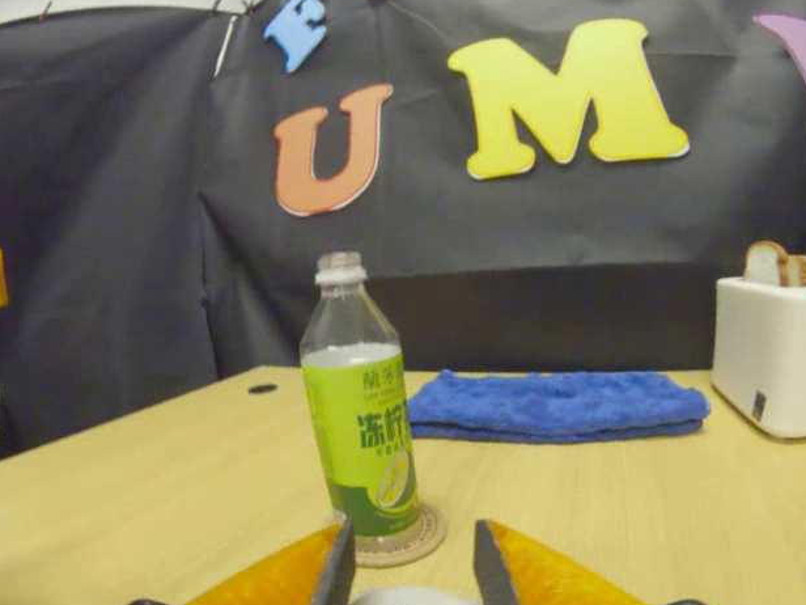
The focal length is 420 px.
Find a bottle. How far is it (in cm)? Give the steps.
Location: (348, 346)
Endpoints: (310, 409), (406, 397)
Size in the image = √((406 − 310)² + (409 − 397)²) = 97 px
Physical size ≈ 5.3 cm
Distance from the camera = focal length × physical size ÷ size in the image = 420 × 5.3 ÷ 97 = 22.9 cm
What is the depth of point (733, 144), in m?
0.40
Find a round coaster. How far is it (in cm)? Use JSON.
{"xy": [419, 542], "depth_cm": 24.7}
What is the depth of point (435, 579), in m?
0.21
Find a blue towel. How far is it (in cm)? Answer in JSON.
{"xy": [541, 407], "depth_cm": 44.1}
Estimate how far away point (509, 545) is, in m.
0.12
